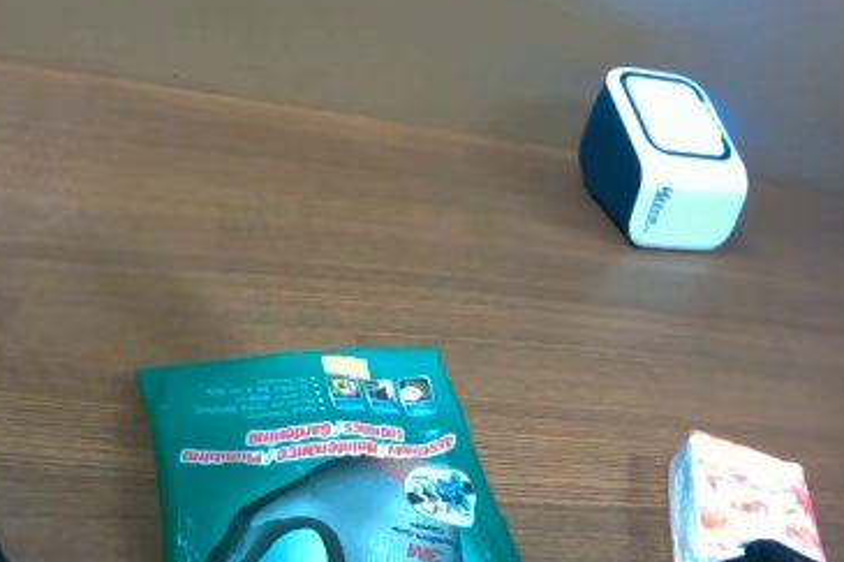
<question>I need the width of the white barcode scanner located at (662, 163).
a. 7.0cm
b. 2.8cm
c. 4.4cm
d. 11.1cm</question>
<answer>d</answer>
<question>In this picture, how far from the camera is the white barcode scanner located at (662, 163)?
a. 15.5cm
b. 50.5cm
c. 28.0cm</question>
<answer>b</answer>
